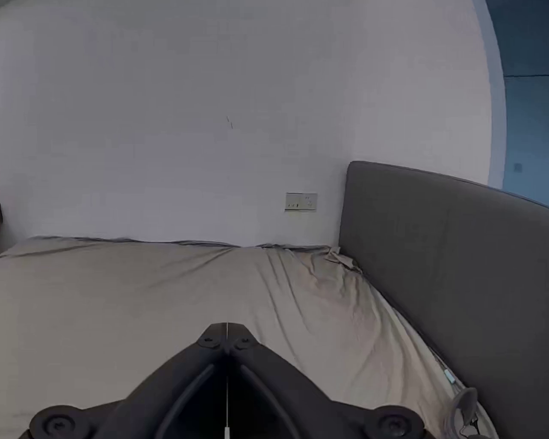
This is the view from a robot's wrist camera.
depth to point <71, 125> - 939 millimeters
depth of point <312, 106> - 1200 millimeters
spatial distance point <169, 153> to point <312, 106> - 781 millimeters
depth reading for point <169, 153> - 1119 millimeters
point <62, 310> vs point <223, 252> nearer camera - point <62, 310>
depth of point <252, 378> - 67 millimeters
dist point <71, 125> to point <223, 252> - 1117 millimeters
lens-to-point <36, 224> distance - 1022 millimeters
